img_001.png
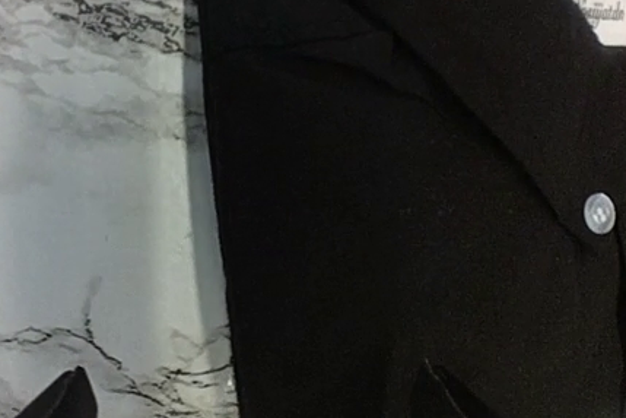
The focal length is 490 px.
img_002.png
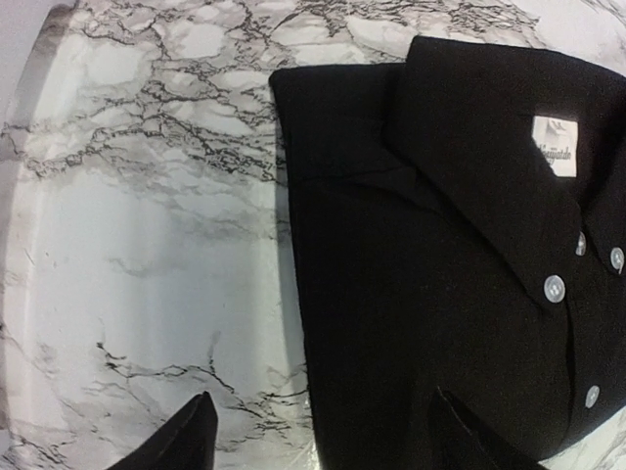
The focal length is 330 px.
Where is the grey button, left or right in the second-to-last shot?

right

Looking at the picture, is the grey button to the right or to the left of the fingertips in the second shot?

right

